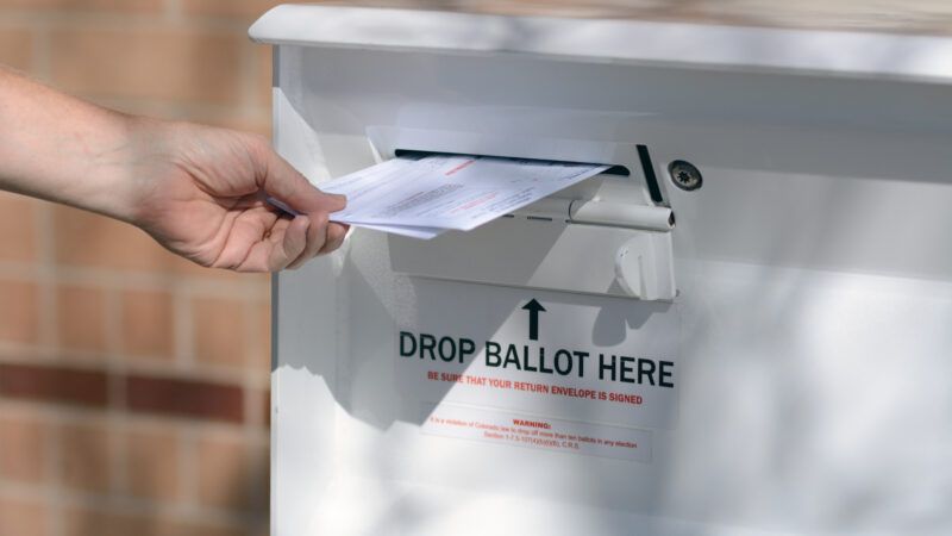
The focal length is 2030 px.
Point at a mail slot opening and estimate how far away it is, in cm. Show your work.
Position in the image: (423, 154)
Edges: (394, 151), (630, 173)
Apparent size = √((630 − 394)² + (173 − 151)²) = 237 px
Physical size ≈ 17.9 cm
Depth = focal length × physical size ÷ apparent size = 2030 × 17.9 ÷ 237 = 153.3 cm
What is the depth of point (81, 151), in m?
1.588
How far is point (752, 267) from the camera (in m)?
1.522
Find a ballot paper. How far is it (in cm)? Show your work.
Position in the image: (448, 191)
Edges: (321, 188), (607, 167)
Apparent size = √((607 − 321)² + (188 − 167)²) = 287 px
Physical size ≈ 21.1 cm
Depth = focal length × physical size ÷ apparent size = 2030 × 21.1 ÷ 287 = 149.2 cm
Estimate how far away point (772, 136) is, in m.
1.480
